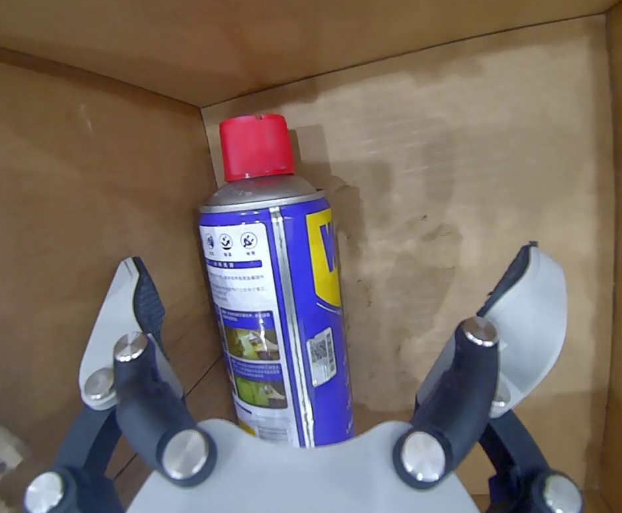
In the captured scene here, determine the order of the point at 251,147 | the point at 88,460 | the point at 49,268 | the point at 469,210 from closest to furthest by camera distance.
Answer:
the point at 88,460 < the point at 49,268 < the point at 251,147 < the point at 469,210

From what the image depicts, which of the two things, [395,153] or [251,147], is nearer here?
[251,147]

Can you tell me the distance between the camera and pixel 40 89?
0.094 meters

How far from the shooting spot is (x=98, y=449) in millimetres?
76

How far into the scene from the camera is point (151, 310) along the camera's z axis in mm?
105

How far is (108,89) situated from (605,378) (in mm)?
299

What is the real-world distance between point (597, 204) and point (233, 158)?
188 mm

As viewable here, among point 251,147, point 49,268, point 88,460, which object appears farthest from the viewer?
point 251,147

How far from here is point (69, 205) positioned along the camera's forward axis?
0.339 feet

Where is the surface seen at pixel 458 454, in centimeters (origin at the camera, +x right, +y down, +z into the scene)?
(3.0, 4.1, 6.4)

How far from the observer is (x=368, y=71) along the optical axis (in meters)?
0.159

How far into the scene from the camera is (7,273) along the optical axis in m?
0.085

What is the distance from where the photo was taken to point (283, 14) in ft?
0.318

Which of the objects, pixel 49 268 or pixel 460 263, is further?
pixel 460 263

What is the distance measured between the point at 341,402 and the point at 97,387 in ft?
0.371

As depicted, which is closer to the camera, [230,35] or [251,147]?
[230,35]

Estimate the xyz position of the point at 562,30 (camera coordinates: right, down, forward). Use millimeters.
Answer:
(122, -110, 133)

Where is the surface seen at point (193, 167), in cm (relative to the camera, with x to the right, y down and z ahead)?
(-6.6, -4.9, 17.3)

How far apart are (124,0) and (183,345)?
0.134m

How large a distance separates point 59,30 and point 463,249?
192mm

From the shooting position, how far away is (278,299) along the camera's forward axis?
0.136 meters

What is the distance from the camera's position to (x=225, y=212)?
131mm

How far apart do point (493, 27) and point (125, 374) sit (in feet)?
0.638
